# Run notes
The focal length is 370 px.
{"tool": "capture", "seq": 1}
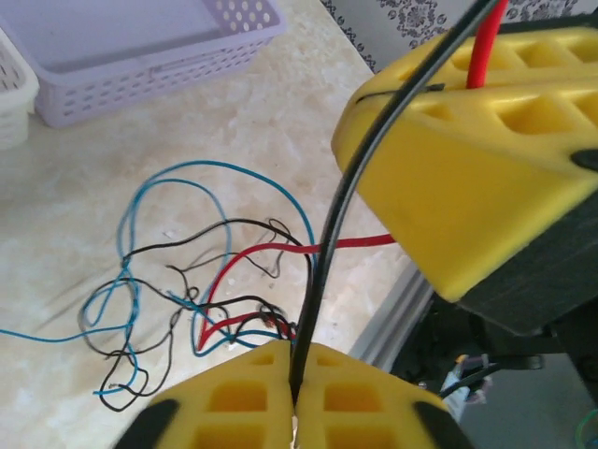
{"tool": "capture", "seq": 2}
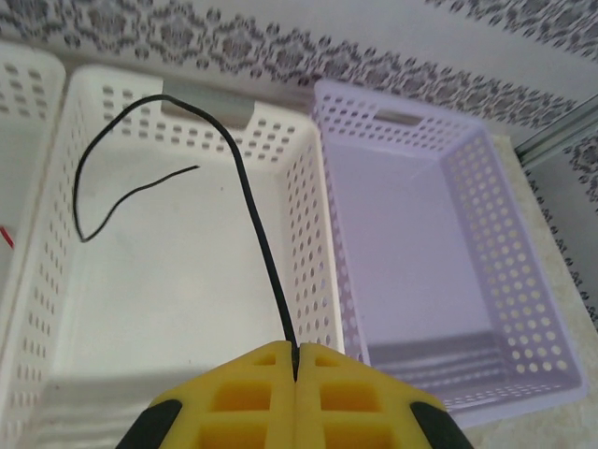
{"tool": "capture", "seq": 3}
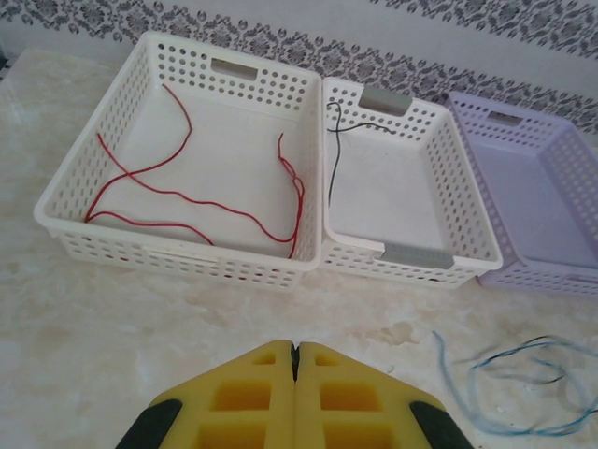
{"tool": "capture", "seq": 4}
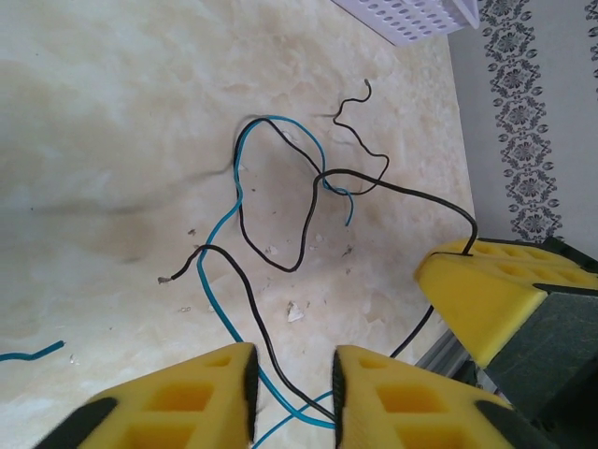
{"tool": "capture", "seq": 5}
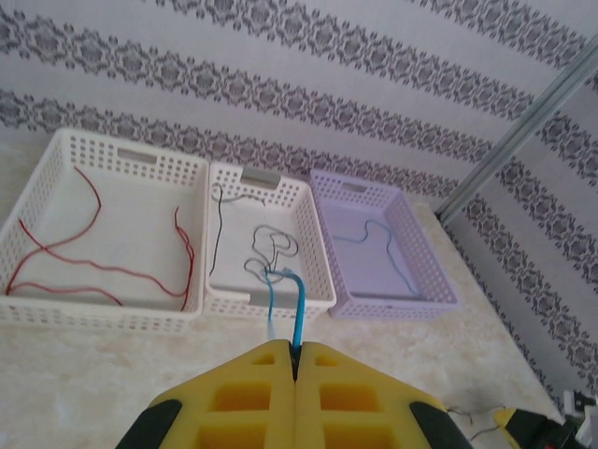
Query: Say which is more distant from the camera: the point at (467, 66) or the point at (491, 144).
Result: The more distant is the point at (491, 144).
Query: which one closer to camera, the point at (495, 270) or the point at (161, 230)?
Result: The point at (161, 230) is closer to the camera.
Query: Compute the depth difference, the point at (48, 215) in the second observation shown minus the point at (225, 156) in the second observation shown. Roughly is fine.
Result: Estimated -15 centimeters.
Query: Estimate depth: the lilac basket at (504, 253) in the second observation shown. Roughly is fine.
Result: It's roughly 44 centimeters from the lens.
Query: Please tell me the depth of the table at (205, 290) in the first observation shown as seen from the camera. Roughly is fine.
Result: Its depth is about 34 centimeters.
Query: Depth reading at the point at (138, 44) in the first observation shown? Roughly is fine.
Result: The camera is 38 centimeters from the point at (138, 44) in the first observation shown.
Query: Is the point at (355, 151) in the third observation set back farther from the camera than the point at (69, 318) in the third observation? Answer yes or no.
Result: Yes
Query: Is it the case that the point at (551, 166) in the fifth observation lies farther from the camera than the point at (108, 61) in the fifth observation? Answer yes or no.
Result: Yes
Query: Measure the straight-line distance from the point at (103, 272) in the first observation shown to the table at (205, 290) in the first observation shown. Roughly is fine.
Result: About 9 centimeters apart.
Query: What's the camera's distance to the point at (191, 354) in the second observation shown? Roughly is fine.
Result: The point at (191, 354) in the second observation shown sits about 30 centimeters away.
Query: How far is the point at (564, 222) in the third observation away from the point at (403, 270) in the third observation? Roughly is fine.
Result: approx 38 centimeters
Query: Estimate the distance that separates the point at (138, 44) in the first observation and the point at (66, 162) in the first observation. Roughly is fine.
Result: Roughly 16 centimeters.
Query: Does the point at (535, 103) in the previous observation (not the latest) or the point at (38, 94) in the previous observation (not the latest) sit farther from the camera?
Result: The point at (535, 103) in the previous observation (not the latest).
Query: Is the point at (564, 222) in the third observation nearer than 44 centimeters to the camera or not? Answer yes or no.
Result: No
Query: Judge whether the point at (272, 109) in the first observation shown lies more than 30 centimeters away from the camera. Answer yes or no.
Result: Yes
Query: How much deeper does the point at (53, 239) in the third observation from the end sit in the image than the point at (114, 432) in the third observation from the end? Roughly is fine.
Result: By about 8 centimeters.
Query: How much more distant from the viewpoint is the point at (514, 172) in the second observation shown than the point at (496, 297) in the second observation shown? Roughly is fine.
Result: Something like 17 centimeters.
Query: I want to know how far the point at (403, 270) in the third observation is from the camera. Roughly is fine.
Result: 42 centimeters or so.
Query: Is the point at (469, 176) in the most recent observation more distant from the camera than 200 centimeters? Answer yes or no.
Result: No
